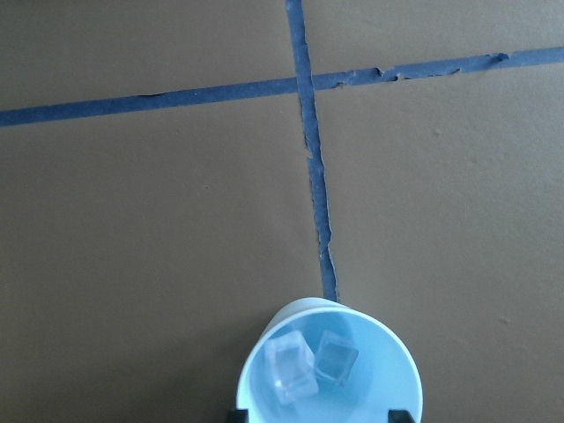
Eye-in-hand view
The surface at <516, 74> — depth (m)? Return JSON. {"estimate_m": 0.261}
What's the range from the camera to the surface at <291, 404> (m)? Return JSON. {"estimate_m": 0.228}
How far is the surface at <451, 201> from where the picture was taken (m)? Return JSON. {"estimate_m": 0.257}
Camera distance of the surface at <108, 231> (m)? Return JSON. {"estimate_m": 0.250}
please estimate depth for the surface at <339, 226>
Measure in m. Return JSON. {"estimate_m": 0.255}
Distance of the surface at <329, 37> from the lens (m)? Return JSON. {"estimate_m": 0.258}
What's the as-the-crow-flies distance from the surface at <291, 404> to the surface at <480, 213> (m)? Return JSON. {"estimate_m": 0.163}
